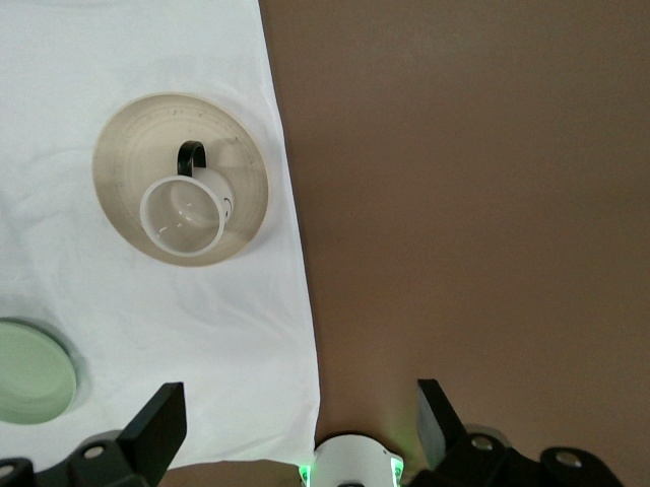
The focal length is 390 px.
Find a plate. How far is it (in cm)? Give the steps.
Position in the image: (126, 166)
Opposite edges: (93, 180), (267, 180)
Span in the image = 267 - 93 = 174 px
Physical span ~ 22.5 cm
Depth = focal length * physical span / span in the image = 390 * 22.5 / 174 = 50.4 cm
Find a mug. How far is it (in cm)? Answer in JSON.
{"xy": [184, 215], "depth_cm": 53.2}
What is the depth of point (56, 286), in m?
0.580
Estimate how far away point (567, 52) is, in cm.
45.5
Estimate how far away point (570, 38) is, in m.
0.450
